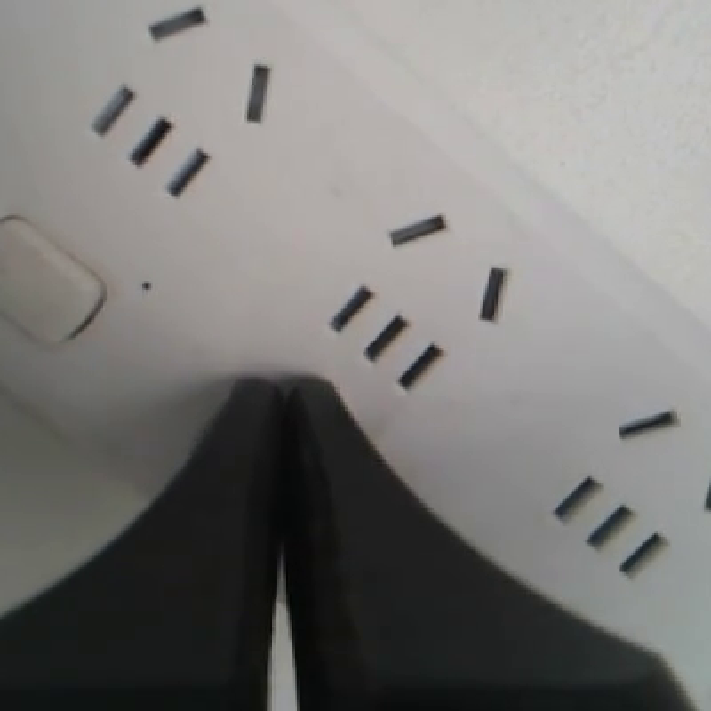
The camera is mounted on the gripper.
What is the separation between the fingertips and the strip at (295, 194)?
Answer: 4.1 cm
